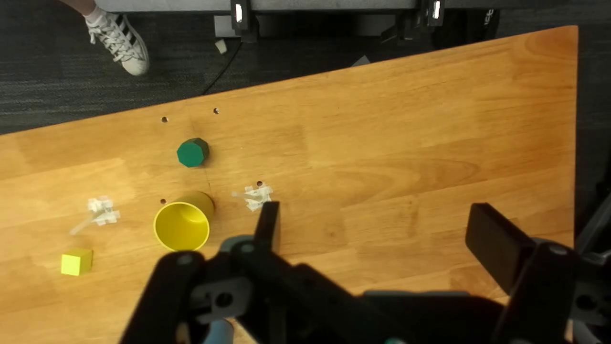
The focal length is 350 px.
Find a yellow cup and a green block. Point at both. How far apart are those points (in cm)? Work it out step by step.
Yellow cup: pixel (181, 223), depth ≈ 55.7 cm
Green block: pixel (194, 151), depth ≈ 51.1 cm
Gap in the image plane ≈ 11.8 cm
Depth gap = 55.7 - 51.1 = 4.6 cm
Distance = sqrt(gap in the image plane^2 + depth gap^2) = sqrt(11.8^2 + 4.6^2) = 12.7 cm
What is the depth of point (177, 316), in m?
0.085
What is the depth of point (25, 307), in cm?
61.3
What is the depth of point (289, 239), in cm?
59.6
